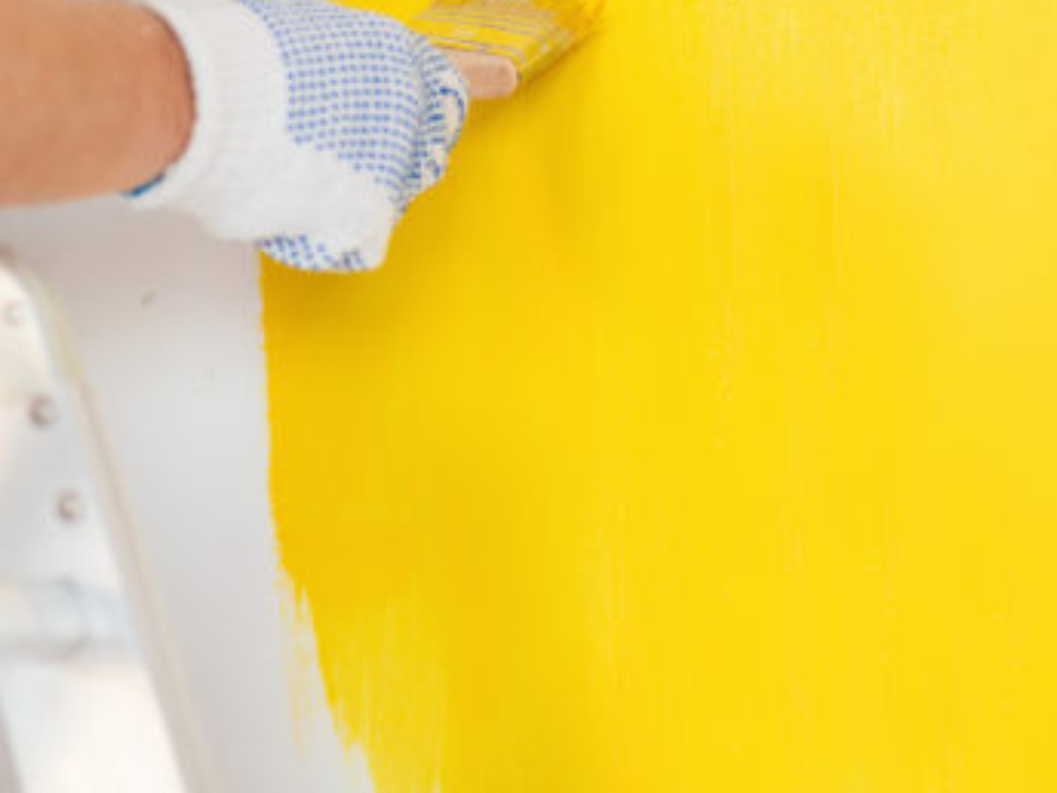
> i need the depth for the white work glove at (308, 127)
Tell me briefly.
Looks like 127 cm.
